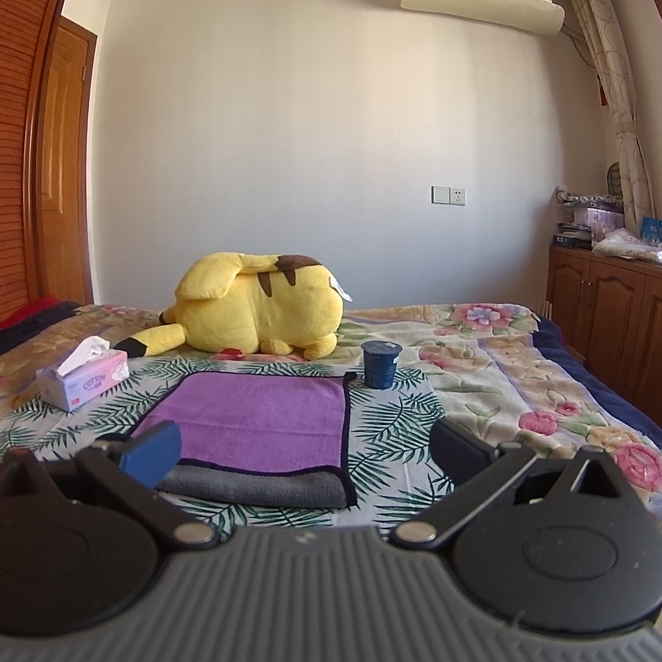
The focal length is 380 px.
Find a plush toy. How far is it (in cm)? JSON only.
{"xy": [272, 304], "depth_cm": 79.1}
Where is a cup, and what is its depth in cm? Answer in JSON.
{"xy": [380, 352], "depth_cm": 58.4}
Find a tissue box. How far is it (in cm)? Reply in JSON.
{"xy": [69, 391], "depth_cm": 47.9}
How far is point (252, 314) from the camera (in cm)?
79.2
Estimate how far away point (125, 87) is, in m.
1.56
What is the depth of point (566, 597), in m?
0.03
